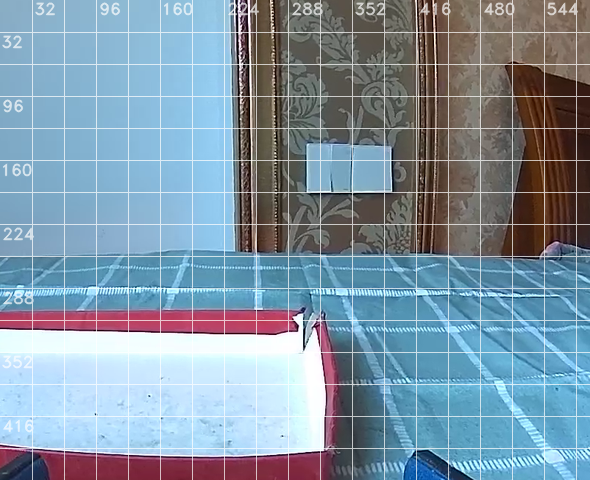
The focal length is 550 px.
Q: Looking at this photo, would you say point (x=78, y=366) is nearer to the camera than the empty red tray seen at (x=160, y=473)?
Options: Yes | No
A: No
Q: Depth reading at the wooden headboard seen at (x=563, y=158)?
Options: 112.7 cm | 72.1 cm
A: 112.7 cm
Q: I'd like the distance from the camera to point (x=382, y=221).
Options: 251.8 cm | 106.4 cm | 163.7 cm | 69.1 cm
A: 106.4 cm
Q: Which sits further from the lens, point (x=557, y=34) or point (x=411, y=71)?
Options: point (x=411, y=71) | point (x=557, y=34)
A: point (x=557, y=34)
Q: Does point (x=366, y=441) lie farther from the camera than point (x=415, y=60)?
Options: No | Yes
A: No
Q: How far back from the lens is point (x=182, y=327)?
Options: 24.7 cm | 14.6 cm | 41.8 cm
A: 41.8 cm
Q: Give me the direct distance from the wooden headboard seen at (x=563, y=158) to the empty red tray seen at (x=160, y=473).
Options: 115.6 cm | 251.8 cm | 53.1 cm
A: 115.6 cm
